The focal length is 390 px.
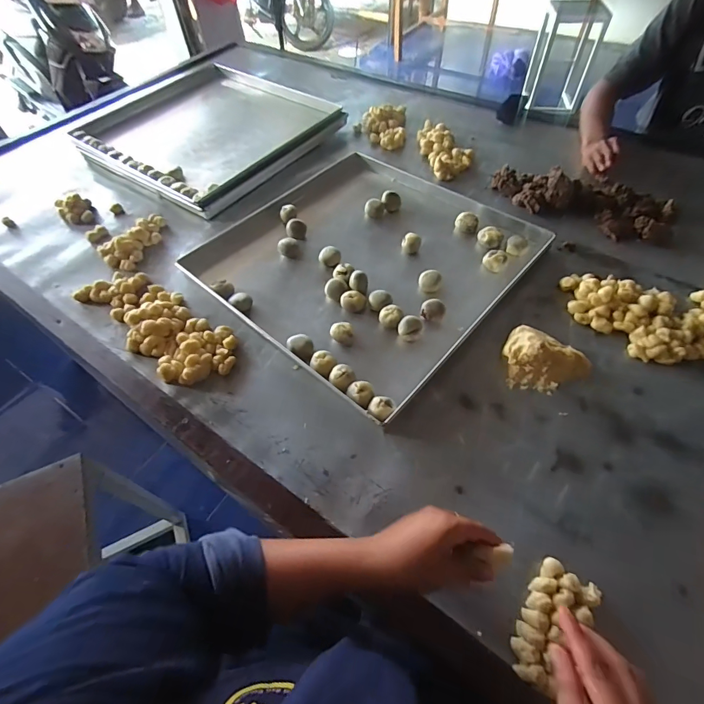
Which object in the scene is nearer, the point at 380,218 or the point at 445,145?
the point at 380,218

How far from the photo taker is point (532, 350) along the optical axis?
22.36 inches

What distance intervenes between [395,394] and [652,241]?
59.7 centimetres

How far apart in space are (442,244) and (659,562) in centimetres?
58.6

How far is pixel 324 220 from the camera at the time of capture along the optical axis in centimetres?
80.1

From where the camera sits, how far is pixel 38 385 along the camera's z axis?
2232 millimetres

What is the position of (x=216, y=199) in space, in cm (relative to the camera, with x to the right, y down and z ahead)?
(-28.7, -32.4, 83.0)

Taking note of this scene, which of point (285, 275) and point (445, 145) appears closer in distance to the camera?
point (285, 275)

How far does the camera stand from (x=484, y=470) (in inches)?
19.93

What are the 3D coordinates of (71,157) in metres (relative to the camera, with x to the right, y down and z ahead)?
(-0.719, -0.499, 0.999)

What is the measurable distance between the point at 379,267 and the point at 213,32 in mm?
2009

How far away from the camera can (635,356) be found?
23.34 inches

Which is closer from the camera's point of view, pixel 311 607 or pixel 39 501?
pixel 311 607

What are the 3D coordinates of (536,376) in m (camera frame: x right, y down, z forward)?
(0.271, 0.036, 0.573)

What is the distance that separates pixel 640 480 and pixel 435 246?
506mm

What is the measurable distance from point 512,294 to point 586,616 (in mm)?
461

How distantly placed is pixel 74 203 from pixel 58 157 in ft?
0.873

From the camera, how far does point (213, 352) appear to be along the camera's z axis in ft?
2.023

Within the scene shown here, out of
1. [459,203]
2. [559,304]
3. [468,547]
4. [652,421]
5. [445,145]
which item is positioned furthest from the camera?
[445,145]

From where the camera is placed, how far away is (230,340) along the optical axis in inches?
24.99

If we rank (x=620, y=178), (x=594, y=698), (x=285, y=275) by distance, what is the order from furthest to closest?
(x=620, y=178) → (x=285, y=275) → (x=594, y=698)

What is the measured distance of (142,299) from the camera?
696 millimetres

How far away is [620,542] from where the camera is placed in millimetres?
450
